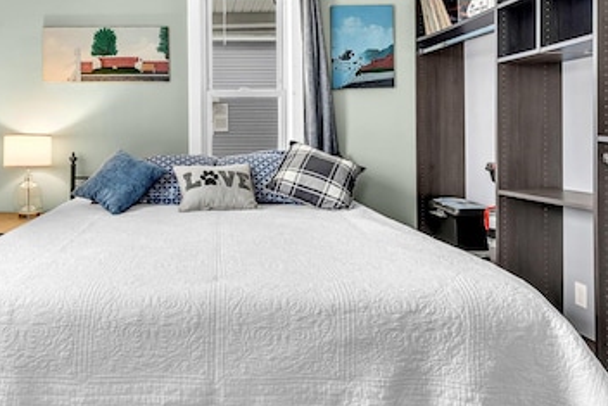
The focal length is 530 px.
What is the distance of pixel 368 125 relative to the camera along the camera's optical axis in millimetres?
3748

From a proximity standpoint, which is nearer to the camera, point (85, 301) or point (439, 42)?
point (85, 301)

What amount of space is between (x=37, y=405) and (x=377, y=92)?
2973mm

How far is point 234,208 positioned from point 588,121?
5.90ft

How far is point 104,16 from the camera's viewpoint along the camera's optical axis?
340 cm

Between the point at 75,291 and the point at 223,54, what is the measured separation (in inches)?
103

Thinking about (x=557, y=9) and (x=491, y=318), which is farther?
(x=557, y=9)

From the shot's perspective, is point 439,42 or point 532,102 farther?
point 439,42

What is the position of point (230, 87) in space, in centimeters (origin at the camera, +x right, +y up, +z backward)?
(-53, 83, -369)

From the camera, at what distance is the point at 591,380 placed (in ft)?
4.82

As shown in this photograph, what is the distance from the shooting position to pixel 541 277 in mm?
2943

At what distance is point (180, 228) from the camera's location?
7.50ft

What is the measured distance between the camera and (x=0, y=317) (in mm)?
1318

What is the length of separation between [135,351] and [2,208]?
2.68 meters

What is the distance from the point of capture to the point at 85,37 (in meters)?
3.38

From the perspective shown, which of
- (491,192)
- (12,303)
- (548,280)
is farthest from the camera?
(491,192)

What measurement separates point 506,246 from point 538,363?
147 cm

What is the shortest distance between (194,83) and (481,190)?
2.04 meters

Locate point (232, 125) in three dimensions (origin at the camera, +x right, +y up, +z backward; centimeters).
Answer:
(-52, 56, -374)

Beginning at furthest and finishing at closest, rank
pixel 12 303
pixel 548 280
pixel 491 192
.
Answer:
pixel 491 192
pixel 548 280
pixel 12 303

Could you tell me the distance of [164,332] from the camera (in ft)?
4.51

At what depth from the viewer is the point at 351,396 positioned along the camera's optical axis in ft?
4.77

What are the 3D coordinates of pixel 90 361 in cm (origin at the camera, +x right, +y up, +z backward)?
(-55, -41, -135)
